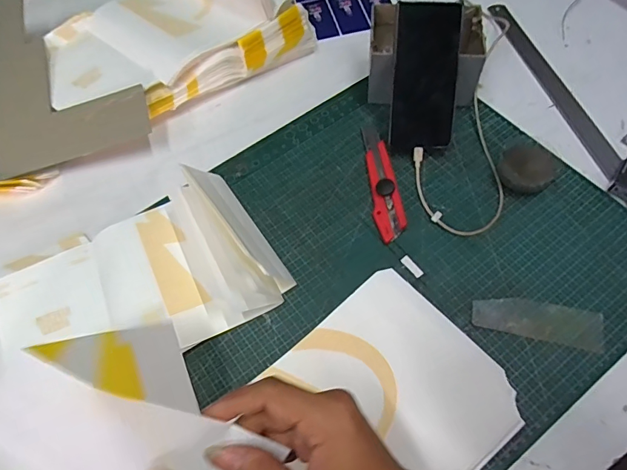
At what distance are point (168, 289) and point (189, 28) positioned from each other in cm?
38.8

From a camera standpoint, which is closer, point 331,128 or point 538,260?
point 538,260

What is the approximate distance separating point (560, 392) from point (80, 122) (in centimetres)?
63.7

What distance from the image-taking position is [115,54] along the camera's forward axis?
60.2cm

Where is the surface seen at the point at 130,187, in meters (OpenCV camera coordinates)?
(-0.234, -0.061, 0.566)

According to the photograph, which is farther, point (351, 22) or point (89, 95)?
point (351, 22)

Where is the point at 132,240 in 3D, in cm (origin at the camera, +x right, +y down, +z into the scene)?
(-20.6, 0.6, 50.2)

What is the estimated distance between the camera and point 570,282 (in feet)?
1.532

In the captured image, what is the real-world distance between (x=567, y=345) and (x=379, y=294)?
7.39 inches

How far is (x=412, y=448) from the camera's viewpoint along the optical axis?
0.388 metres

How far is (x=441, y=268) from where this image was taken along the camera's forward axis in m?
0.482

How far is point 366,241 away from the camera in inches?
19.77

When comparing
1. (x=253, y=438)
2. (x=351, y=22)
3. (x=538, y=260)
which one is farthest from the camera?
(x=351, y=22)

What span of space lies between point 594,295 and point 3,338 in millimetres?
623

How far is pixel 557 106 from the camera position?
59.0cm

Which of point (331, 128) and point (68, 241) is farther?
point (331, 128)

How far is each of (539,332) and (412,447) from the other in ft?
0.565

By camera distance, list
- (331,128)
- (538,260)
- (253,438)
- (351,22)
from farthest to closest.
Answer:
(351,22) > (331,128) > (538,260) > (253,438)

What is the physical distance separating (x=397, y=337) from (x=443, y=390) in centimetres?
6.3

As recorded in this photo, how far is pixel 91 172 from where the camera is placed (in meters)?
0.578

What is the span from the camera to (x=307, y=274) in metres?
0.487

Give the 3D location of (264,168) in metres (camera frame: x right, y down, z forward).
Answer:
(-0.062, -0.085, 0.562)

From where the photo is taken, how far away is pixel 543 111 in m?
0.600
